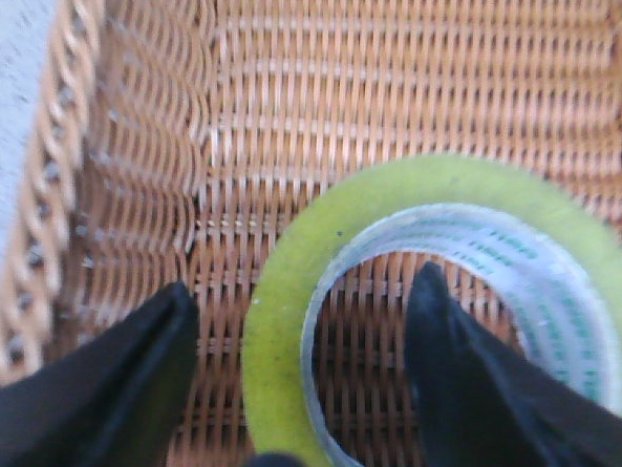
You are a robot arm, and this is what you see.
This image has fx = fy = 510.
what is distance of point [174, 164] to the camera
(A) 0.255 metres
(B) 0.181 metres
B
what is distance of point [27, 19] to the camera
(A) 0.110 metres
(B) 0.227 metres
B
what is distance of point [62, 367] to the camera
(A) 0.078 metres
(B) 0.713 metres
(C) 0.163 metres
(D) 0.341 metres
A
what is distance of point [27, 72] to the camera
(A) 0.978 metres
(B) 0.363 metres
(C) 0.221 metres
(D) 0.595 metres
C
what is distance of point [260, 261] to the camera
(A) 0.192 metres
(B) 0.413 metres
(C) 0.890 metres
A
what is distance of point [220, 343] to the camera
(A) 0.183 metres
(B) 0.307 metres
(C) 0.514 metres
A
